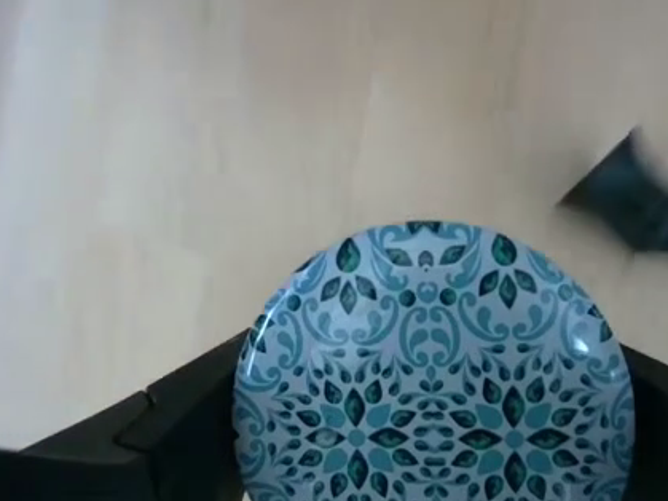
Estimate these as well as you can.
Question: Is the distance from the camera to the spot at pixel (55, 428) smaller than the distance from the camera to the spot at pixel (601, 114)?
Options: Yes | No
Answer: No

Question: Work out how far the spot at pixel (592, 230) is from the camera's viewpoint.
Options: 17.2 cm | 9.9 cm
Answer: 17.2 cm

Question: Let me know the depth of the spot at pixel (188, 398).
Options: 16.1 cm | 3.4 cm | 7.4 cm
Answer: 7.4 cm

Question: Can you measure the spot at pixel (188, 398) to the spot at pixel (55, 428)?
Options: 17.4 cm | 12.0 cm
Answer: 17.4 cm

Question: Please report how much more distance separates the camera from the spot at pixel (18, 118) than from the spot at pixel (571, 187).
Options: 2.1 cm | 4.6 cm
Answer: 4.6 cm

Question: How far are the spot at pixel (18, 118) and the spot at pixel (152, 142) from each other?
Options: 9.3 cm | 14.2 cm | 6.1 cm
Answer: 6.1 cm

